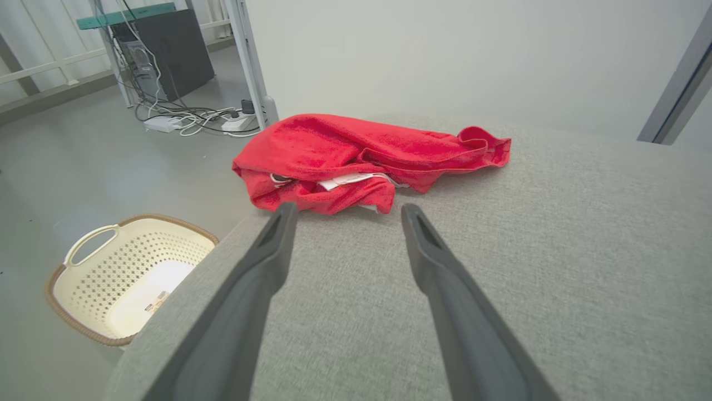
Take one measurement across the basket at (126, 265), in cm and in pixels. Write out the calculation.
Physical size ≈ 26.2 cm
Endpoints: (72, 327), (169, 217)
Size in the image = √((169 - 72)² + (327 - 217)²) = 147 px
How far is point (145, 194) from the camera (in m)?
1.10
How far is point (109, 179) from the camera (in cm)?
120.2
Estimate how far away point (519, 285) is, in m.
0.18
